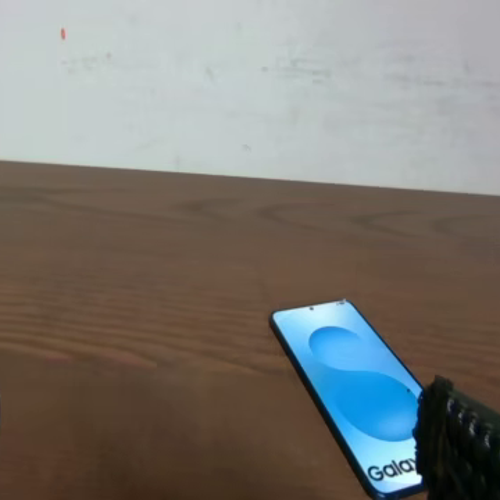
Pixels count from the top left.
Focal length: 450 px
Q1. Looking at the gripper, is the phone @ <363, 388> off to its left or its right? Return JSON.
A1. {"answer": "right"}

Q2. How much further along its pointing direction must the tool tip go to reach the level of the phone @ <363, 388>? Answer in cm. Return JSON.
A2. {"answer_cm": 16.1}

